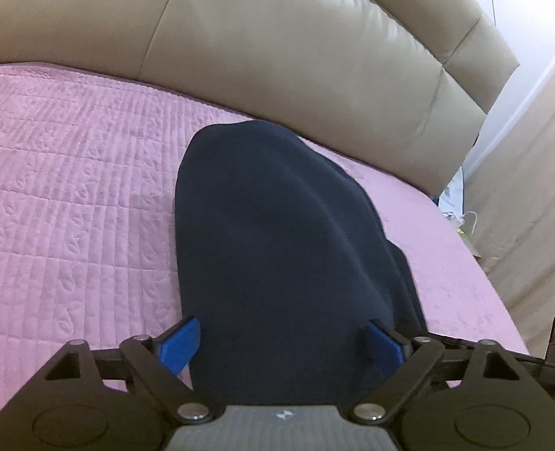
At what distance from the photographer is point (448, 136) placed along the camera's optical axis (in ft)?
2.43

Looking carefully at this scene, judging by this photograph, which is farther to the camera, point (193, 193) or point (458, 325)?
point (458, 325)

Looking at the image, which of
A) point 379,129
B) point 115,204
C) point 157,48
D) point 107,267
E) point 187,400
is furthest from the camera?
point 379,129

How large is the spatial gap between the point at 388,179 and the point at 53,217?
0.72 meters

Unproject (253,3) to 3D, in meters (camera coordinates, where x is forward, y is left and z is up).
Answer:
(0.363, 0.038, 0.335)

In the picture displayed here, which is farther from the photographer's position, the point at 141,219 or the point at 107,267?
the point at 141,219

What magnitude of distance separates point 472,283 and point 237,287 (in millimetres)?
642

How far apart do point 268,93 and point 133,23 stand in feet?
0.82

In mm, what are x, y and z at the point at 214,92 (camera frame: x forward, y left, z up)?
(460, 105, 222)

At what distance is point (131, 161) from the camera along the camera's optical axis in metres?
0.30

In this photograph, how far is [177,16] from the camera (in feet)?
1.08

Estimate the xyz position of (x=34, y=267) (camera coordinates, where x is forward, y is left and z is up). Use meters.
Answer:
(0.163, 0.175, -0.025)

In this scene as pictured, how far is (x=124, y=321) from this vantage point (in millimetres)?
179

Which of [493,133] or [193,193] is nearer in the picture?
[193,193]

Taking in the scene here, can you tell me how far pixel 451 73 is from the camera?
0.65 metres

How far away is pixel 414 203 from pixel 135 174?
673 mm

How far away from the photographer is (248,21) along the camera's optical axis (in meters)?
0.38

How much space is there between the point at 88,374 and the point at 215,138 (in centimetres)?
19.6

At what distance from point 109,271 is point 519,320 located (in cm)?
132.3

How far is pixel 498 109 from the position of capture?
100.5cm

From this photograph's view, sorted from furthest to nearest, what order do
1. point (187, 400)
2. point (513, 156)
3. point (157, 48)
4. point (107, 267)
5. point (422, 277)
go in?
point (513, 156) > point (422, 277) > point (157, 48) > point (107, 267) > point (187, 400)

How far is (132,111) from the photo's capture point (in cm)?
37.3

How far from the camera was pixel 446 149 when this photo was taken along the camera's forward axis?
29.99 inches
